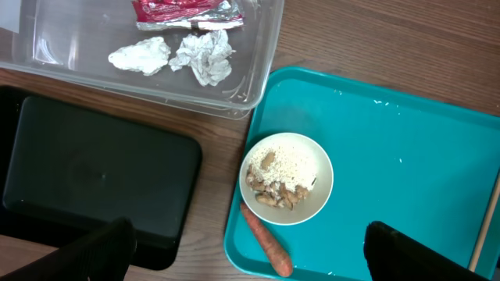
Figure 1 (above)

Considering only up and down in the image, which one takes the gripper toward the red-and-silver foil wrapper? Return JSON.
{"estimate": "up"}
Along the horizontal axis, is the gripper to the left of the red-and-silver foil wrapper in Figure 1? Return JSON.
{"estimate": false}
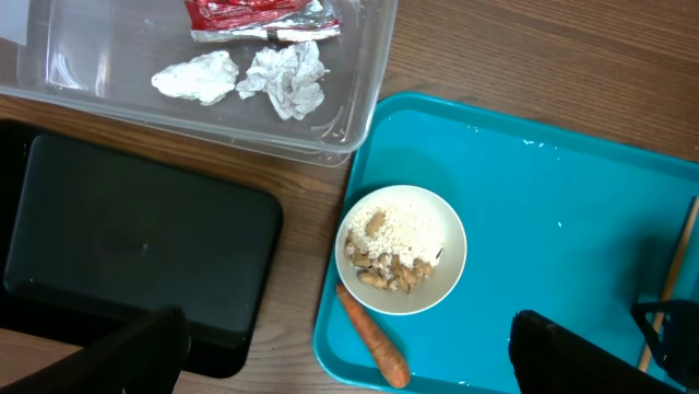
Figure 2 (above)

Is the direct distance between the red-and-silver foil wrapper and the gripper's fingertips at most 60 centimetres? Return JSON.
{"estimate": true}
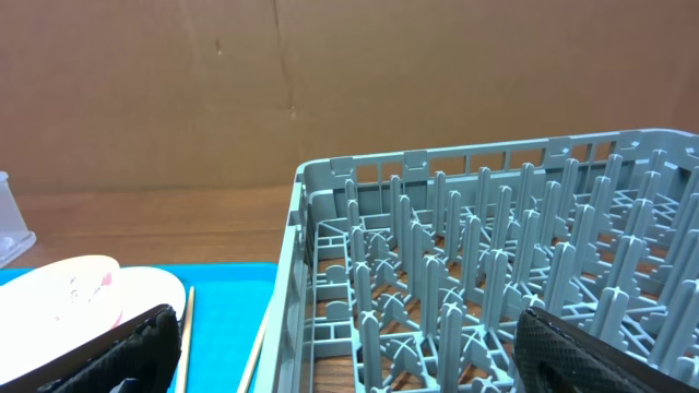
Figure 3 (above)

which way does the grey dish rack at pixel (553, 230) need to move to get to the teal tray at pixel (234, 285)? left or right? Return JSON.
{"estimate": "left"}
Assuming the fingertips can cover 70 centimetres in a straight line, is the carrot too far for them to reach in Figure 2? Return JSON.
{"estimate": false}
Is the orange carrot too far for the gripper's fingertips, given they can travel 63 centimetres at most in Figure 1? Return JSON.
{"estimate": false}
